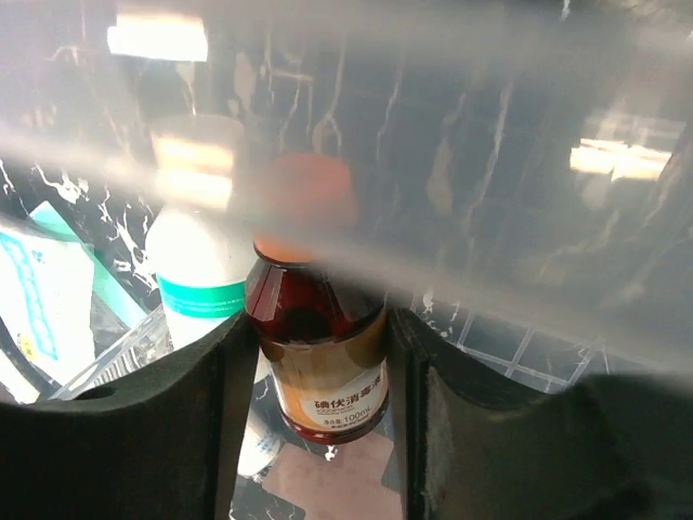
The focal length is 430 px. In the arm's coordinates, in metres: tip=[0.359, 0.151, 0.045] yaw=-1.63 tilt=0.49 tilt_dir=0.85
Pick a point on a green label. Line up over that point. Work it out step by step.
Green label: at (196, 302)
Spot straight below the gripper: (324, 311)
Offset right in the image ~ -0.040 m
Offset up in the image ~ 0.004 m
Image right, in the arm's axes = (cos(yaw), sin(yaw)) = (cos(-1.63), sin(-1.63)) = (-0.059, -0.998)
Image up, in the arm's axes = (-sin(yaw), cos(yaw)) = (0.998, -0.059)
Move = offset right * image right + offset up * image up = -0.040 * (-0.059, -0.998) + 0.004 * (0.998, -0.059) = (0.006, 0.040) m
Target = tip + move = (0.359, 0.151) + (0.006, 0.040) = (0.365, 0.191) m
Length of the move = sqrt(0.006**2 + 0.040**2) = 0.040 m
Lined up already (within 0.02 m)? 0.040 >= 0.02, so no
